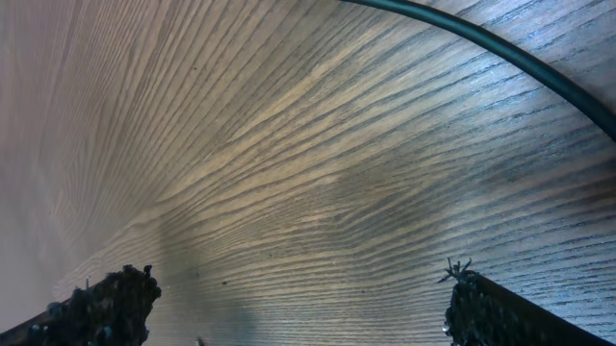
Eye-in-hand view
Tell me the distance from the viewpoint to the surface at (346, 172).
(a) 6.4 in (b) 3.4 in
(a) 6.4 in
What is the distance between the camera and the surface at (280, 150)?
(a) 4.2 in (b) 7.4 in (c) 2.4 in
(b) 7.4 in
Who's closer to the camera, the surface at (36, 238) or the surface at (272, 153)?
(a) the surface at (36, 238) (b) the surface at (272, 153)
(b) the surface at (272, 153)
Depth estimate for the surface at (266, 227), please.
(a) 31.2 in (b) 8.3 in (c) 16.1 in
(b) 8.3 in
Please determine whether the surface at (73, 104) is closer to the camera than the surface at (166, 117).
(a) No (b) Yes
(a) No
